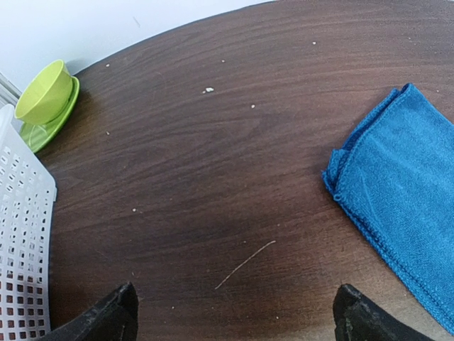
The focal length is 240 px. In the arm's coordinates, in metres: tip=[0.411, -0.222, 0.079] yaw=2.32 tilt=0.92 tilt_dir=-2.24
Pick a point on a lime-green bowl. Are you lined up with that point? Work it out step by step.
Lime-green bowl: pixel (45, 97)
Going straight down, the gripper lands at: (253, 297)
Error right in the picture ≈ -0.263 m
Error up in the picture ≈ 0.208 m
Picture right, in the arm's axes = (cos(yaw), sin(yaw)) = (cos(2.32), sin(2.32)) = (-0.681, 0.732)
Picture up, in the arm's axes = (-sin(yaw), cos(yaw)) = (-0.732, -0.681)
Move = error right × picture right + error up × picture up = -0.263 × (-0.681, 0.732) + 0.208 × (-0.732, -0.681) = (0.027, -0.334) m
Target = tip + move = (0.411, -0.222) + (0.027, -0.334) = (0.438, -0.556) m
Distance to move = √(0.027² + (-0.334)²) = 0.335 m
Lined up (within 0.02 m)? 0.335 ≥ 0.02, so no
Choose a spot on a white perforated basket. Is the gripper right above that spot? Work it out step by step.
White perforated basket: pixel (27, 185)
Going straight down, the gripper lands at: (253, 297)
Error right in the picture ≈ -0.213 m
Error up in the picture ≈ 0.076 m
Picture right, in the arm's axes = (cos(yaw), sin(yaw)) = (cos(2.32), sin(2.32)) = (-0.681, 0.732)
Picture up, in the arm's axes = (-sin(yaw), cos(yaw)) = (-0.732, -0.681)
Move = error right × picture right + error up × picture up = -0.213 × (-0.681, 0.732) + 0.076 × (-0.732, -0.681) = (0.089, -0.208) m
Target = tip + move = (0.411, -0.222) + (0.089, -0.208) = (0.500, -0.430) m
Distance to move = √(0.089² + (-0.208)²) = 0.226 m
Lined up (within 0.02 m)? 0.226 ≥ 0.02, so no
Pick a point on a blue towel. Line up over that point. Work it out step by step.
Blue towel: pixel (390, 175)
Going straight down, the gripper lands at: (253, 297)
Error right in the picture ≈ 0.111 m
Error up in the picture ≈ 0.080 m
Picture right, in the arm's axes = (cos(yaw), sin(yaw)) = (cos(2.32), sin(2.32)) = (-0.681, 0.732)
Picture up, in the arm's axes = (-sin(yaw), cos(yaw)) = (-0.732, -0.681)
Move = error right × picture right + error up × picture up = 0.111 × (-0.681, 0.732) + 0.080 × (-0.732, -0.681) = (-0.134, 0.027) m
Target = tip + move = (0.411, -0.222) + (-0.134, 0.027) = (0.277, -0.195) m
Distance to move = √((-0.134)² + 0.027²) = 0.137 m
Lined up before moving (within 0.02 m)? 0.137 ≥ 0.02, so no
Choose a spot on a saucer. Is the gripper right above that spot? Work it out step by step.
Saucer: pixel (37, 136)
Going straight down, the gripper lands at: (253, 297)
Error right in the picture ≈ -0.327 m
Error up in the picture ≈ 0.188 m
Picture right, in the arm's axes = (cos(yaw), sin(yaw)) = (cos(2.32), sin(2.32)) = (-0.681, 0.732)
Picture up, in the arm's axes = (-sin(yaw), cos(yaw)) = (-0.732, -0.681)
Move = error right × picture right + error up × picture up = -0.327 × (-0.681, 0.732) + 0.188 × (-0.732, -0.681) = (0.085, -0.367) m
Target = tip + move = (0.411, -0.222) + (0.085, -0.367) = (0.496, -0.589) m
Distance to move = √(0.085² + (-0.367)²) = 0.377 m
Lined up (within 0.02 m)? 0.377 ≥ 0.02, so no
